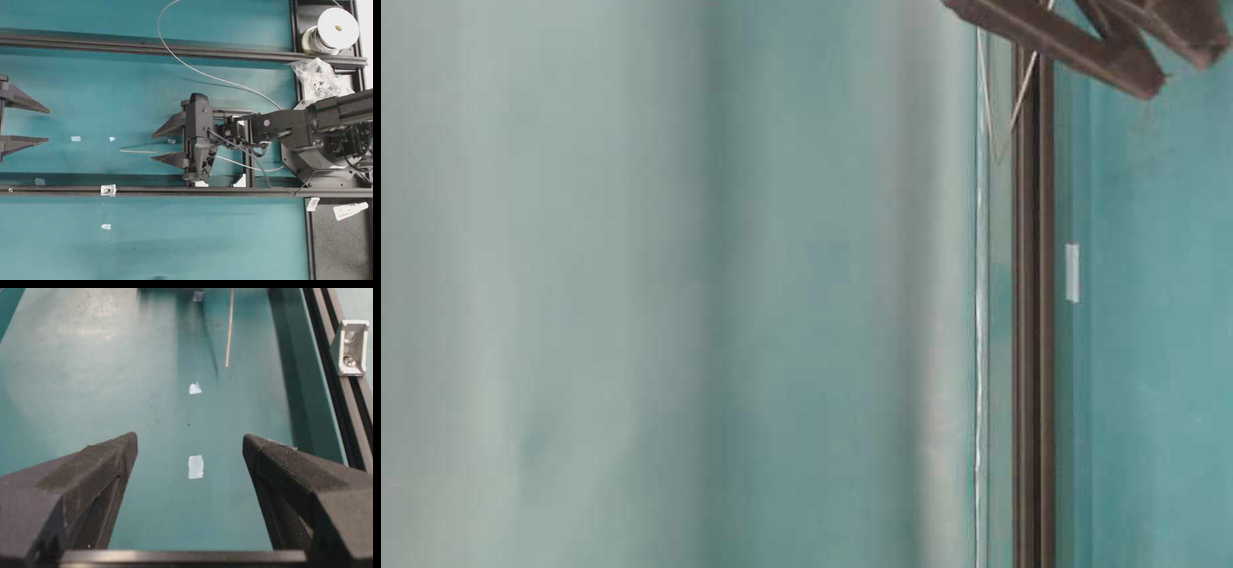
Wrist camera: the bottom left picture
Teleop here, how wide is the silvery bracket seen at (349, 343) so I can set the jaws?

~2.3 centimetres

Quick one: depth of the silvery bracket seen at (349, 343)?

~26.7 centimetres

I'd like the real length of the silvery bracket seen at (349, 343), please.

~3.8 centimetres

